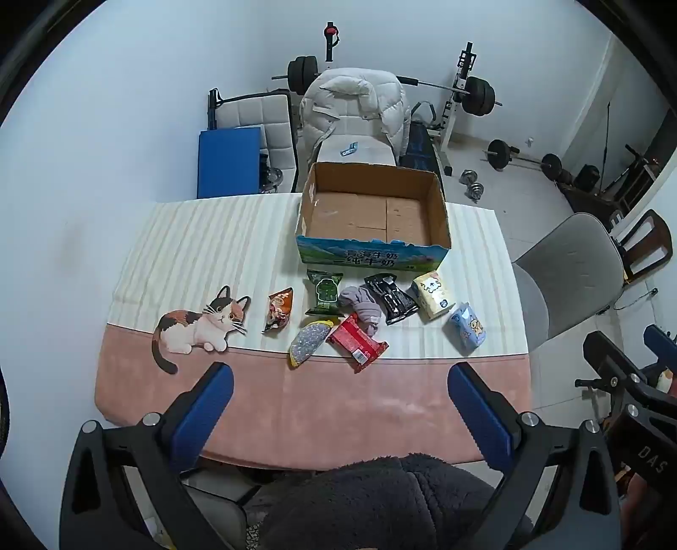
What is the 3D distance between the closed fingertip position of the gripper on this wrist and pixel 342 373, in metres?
0.395

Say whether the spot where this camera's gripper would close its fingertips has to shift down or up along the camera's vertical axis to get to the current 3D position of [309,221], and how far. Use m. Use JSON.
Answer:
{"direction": "up", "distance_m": 0.188}

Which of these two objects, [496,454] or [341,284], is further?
[341,284]

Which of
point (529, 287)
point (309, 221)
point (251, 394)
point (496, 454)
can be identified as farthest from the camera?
point (529, 287)

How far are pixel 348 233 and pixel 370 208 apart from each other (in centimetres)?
10.4

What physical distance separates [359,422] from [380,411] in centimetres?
4.7

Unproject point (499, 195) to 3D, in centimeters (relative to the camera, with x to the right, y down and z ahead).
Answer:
(128.1, -70.6, 172.2)

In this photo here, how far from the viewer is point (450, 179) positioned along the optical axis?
1.756 m

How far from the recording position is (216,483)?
800 millimetres

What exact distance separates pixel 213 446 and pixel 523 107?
290.9 cm

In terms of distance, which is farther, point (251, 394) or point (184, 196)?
point (184, 196)

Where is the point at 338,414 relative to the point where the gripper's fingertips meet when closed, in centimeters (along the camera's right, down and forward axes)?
(-0.2, 21.5, 32.7)

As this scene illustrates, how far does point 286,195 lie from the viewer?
71.9 centimetres

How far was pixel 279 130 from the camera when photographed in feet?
3.356

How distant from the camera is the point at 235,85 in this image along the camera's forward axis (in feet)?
3.432

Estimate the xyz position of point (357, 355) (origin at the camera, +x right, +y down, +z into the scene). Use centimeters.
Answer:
(3.5, 13.7, 48.8)

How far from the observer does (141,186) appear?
62.6 cm

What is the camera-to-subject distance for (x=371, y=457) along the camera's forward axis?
415 millimetres

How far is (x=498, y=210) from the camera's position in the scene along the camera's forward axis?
64.78 inches

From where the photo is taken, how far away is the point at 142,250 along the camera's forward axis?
637 mm

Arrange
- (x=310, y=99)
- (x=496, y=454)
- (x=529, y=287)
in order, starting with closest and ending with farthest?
(x=496, y=454) → (x=529, y=287) → (x=310, y=99)

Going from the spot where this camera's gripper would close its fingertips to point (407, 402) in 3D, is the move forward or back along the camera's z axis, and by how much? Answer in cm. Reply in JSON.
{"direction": "forward", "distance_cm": 33.6}

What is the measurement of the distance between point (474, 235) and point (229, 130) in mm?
1051

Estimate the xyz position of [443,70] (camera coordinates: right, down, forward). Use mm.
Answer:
(809, -1664, 1408)

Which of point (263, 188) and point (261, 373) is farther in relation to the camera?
point (263, 188)

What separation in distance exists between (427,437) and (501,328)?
1.011 feet

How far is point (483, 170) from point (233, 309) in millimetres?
2209
